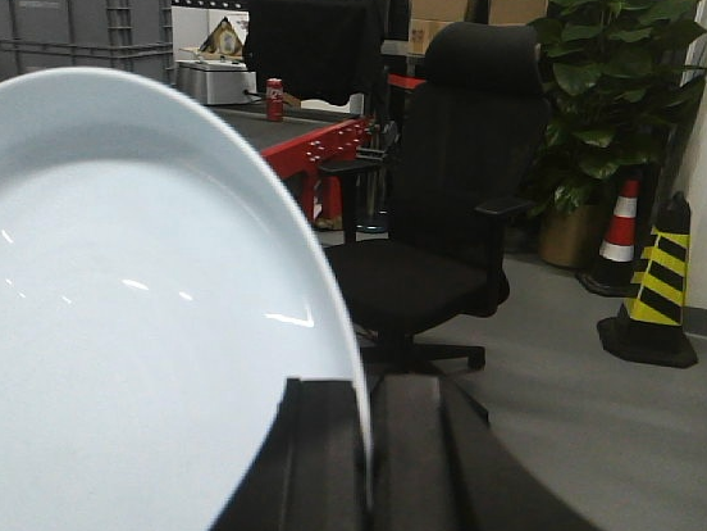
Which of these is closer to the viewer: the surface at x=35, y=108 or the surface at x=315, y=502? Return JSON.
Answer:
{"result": "surface at x=315, y=502"}
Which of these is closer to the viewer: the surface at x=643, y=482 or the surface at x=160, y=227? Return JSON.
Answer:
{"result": "surface at x=160, y=227"}
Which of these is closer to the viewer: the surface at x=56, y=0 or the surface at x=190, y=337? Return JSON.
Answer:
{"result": "surface at x=190, y=337"}
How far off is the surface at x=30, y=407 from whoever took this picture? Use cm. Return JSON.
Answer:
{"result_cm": 17.5}
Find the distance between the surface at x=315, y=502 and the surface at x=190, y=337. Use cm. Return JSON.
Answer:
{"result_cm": 9.1}
